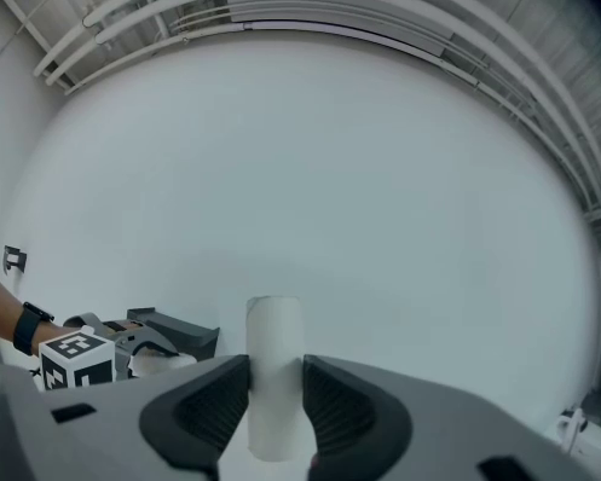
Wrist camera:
Operator: depth of the holder at (x=175, y=329)
Report lengths in centimetres.
Robot: The holder at (x=175, y=329) lies at roughly 24.0 centimeters from the camera.
Operator: Report the depth value at the spot at pixel (x=336, y=307). Report lengths in centimetres.
Robot: Relative to the camera, the spot at pixel (x=336, y=307) sits at a depth of 35.5 centimeters.
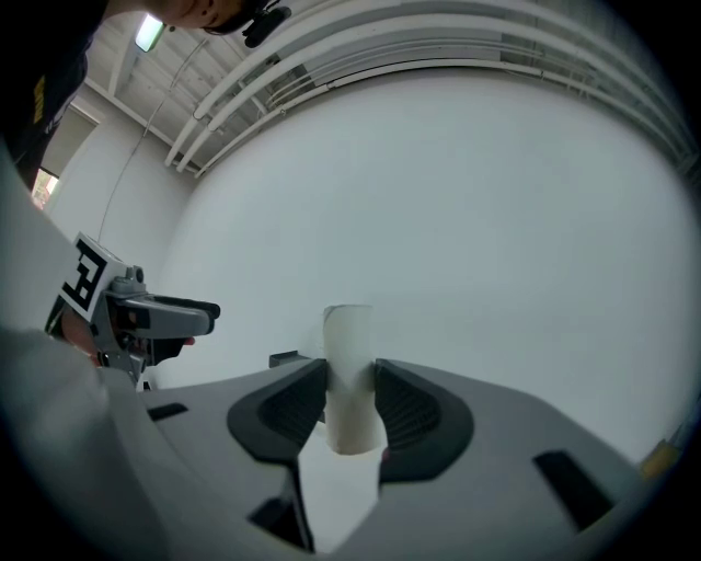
Operator: depth of the pale cardboard tube at (x=351, y=374)
Report lengths in centimetres.
Robot: The pale cardboard tube at (x=351, y=374) lies at roughly 10.2 centimeters from the camera.
Operator: Report the depth value at the spot at pixel (x=248, y=224). Report lengths in centimetres.
Robot: Relative to the camera, the spot at pixel (x=248, y=224) sits at a depth of 56.6 centimeters.
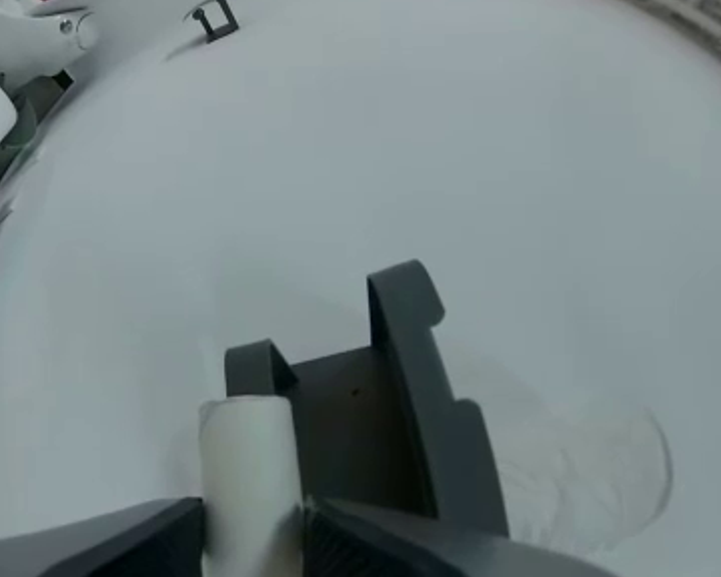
Operator: depth of the spot at pixel (x=121, y=481)
Report lengths in centimetres.
Robot: The spot at pixel (x=121, y=481) lies at roughly 14.4 centimeters from the camera.
Operator: Report the depth value at the spot at pixel (x=335, y=129). Report lengths in centimetres.
Robot: Relative to the camera, the spot at pixel (x=335, y=129) sits at a depth of 32.3 centimeters.
